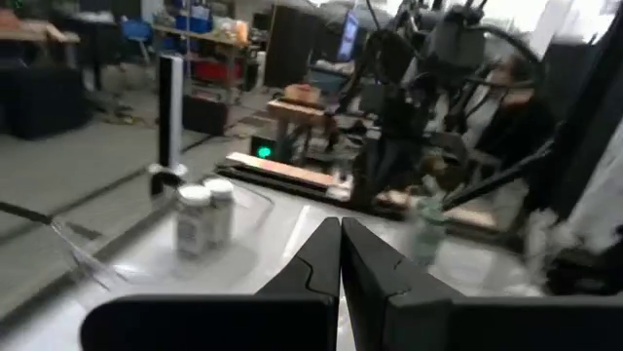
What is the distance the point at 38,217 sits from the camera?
6.358 feet

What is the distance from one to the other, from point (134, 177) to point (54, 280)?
8.051ft

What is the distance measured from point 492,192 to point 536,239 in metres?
0.14

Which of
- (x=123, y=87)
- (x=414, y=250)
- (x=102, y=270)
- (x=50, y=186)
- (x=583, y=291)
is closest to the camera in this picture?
(x=102, y=270)

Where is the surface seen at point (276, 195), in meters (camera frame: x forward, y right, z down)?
(0.776, -0.090, 0.042)

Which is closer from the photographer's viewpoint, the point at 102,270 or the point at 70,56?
the point at 102,270

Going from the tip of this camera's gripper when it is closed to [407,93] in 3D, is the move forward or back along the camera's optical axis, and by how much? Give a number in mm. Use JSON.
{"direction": "forward", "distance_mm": 256}

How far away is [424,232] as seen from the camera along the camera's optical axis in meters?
0.58

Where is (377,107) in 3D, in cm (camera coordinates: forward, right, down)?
(37.5, 7.5, -8.4)

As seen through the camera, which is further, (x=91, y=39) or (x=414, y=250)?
(x=91, y=39)

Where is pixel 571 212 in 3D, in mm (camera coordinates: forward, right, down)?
(652, 540, 70)

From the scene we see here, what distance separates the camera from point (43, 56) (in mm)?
3134

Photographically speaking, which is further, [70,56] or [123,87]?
[123,87]

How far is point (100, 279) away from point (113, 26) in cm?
465.5

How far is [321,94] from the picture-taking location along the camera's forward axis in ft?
6.96

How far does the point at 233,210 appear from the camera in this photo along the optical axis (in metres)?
0.55

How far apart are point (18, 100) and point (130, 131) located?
38.11 inches

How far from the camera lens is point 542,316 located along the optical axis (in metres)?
0.04

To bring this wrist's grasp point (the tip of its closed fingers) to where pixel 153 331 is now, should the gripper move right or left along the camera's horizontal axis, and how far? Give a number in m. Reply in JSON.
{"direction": "left", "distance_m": 0.027}

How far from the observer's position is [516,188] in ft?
2.35

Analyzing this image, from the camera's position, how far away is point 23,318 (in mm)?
373

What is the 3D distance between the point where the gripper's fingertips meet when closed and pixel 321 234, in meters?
0.02

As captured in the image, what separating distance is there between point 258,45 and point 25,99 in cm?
276.2

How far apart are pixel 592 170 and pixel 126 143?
139.80 inches

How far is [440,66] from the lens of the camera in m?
0.35

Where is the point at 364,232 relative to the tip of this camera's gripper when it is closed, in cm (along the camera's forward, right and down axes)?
(-1.9, 0.4, -0.4)

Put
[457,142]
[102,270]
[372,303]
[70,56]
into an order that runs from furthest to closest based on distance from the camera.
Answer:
[70,56]
[102,270]
[457,142]
[372,303]
